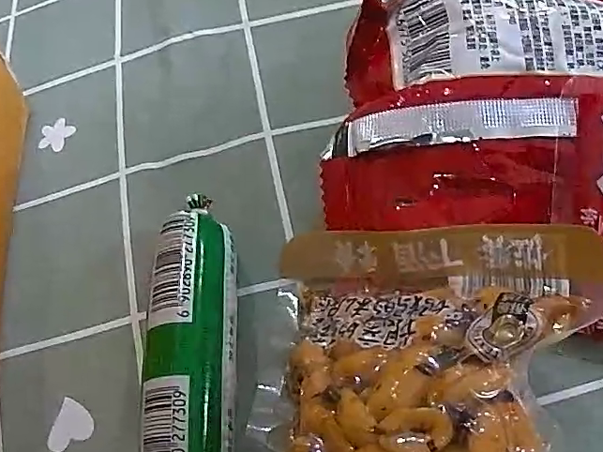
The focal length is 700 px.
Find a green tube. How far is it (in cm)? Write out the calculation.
Pixel: (192, 288)
Endpoints: (143, 347), (234, 349)
Size in pixels = sqrt((234 - 143)**2 + (349 - 347)**2) = 91 px
Real size ~ 2.2 cm
Distance from the camera = focal length * real size / size in pixels = 700 * 2.2 / 91 = 16.9 cm
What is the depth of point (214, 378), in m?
0.158
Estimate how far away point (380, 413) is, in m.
0.134
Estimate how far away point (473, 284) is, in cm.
14.5
